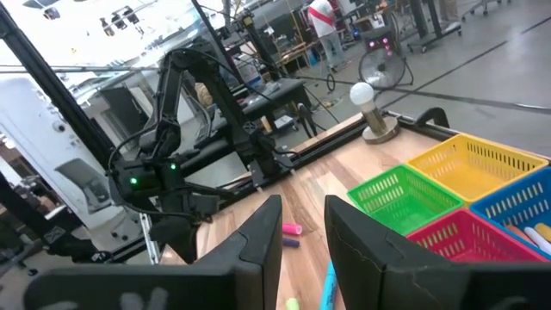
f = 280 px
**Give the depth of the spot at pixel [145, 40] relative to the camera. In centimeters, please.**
approximately 392.7 cm

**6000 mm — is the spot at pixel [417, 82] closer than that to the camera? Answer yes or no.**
yes

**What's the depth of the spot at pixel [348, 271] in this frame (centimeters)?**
approximately 8.0 cm

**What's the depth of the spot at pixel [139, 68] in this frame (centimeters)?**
approximately 392.9 cm

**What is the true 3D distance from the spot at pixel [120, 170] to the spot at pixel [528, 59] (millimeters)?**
approximately 3489 mm

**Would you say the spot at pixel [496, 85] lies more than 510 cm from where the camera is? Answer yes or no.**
no

